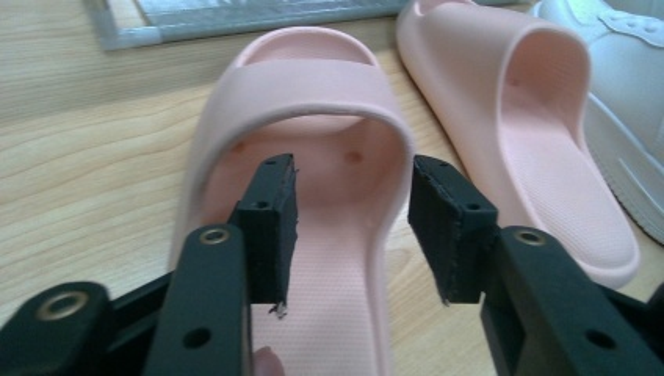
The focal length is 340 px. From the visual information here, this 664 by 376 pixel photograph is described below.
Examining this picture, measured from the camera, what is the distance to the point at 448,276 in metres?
0.085

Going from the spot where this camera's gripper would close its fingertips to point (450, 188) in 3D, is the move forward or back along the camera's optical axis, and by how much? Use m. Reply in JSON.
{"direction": "back", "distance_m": 0.018}

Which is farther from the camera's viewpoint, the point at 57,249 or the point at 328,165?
the point at 328,165

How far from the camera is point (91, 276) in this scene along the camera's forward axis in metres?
0.146

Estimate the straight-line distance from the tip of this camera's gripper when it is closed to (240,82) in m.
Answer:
0.062

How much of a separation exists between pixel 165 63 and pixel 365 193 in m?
0.156

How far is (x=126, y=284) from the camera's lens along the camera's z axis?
0.147 m

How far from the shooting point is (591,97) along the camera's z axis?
0.277 m

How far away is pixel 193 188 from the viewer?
0.372 ft

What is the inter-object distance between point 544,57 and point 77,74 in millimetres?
310

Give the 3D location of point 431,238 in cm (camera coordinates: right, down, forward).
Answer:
(2.8, 1.4, 9.6)

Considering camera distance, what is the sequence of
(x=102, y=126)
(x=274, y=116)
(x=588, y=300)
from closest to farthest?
(x=588, y=300)
(x=274, y=116)
(x=102, y=126)

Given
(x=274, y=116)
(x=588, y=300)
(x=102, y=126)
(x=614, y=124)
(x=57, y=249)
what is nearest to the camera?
(x=588, y=300)

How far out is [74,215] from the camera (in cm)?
15.7

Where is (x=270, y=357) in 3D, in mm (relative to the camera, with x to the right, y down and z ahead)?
(-26, 71, 143)

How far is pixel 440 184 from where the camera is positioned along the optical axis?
0.093m

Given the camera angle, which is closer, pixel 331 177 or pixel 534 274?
pixel 534 274

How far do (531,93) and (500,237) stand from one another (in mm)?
248

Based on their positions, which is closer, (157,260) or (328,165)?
(157,260)

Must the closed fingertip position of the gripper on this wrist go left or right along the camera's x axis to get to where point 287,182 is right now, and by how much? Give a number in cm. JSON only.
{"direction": "left", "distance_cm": 1.7}

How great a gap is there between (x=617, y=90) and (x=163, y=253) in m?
0.336

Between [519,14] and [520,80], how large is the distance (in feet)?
0.246

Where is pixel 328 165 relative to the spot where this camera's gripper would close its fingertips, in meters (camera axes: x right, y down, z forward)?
(-0.007, -0.009, 0.090)

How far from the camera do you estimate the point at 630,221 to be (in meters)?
0.256

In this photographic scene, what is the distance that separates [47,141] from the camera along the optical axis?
0.172 m

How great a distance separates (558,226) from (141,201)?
0.227 metres

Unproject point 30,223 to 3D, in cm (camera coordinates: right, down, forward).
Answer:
(-13.4, 1.6, 15.0)
